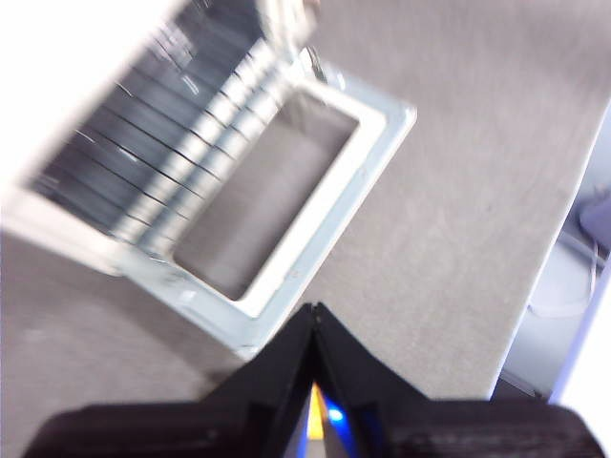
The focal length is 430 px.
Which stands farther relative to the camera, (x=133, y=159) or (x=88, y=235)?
(x=133, y=159)

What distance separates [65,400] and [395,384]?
1.424 feet

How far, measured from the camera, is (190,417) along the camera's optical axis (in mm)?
55

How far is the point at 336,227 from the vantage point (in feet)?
1.335

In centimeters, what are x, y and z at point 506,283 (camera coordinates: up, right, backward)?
(-5.4, 19.3, -43.4)

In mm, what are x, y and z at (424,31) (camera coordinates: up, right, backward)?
(240, 135, -527)

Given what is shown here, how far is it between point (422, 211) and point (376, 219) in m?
0.050

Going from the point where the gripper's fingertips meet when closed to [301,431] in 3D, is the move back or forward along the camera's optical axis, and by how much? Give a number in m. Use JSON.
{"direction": "back", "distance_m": 0.027}

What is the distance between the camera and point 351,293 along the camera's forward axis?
43.5 cm

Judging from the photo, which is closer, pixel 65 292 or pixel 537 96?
pixel 65 292

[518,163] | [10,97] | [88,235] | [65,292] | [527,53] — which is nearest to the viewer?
[10,97]

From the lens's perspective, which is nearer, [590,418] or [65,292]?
[590,418]

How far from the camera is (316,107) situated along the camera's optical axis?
501mm

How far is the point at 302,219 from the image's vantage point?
41.1cm

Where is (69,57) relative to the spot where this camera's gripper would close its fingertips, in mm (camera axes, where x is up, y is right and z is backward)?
(141, -159, -159)

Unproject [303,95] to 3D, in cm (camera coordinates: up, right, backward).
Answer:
(15.6, -1.1, -50.5)

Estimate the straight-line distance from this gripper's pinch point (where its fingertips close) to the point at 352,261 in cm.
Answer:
32.4

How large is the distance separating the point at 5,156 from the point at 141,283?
16.9 centimetres

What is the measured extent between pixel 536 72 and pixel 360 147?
0.245 meters

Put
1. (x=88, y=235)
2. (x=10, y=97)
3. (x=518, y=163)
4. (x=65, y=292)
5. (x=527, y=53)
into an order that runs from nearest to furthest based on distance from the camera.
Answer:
(x=10, y=97), (x=88, y=235), (x=65, y=292), (x=518, y=163), (x=527, y=53)

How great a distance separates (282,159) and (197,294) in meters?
0.176

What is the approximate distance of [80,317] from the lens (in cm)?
43.5

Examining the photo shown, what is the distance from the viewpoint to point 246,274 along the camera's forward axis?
442 mm

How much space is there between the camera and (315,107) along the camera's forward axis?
0.501 meters

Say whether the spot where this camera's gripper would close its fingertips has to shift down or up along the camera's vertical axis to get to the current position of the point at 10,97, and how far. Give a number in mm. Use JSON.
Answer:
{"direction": "up", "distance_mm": 113}

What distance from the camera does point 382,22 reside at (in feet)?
1.748

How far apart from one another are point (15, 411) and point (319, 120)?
424 mm
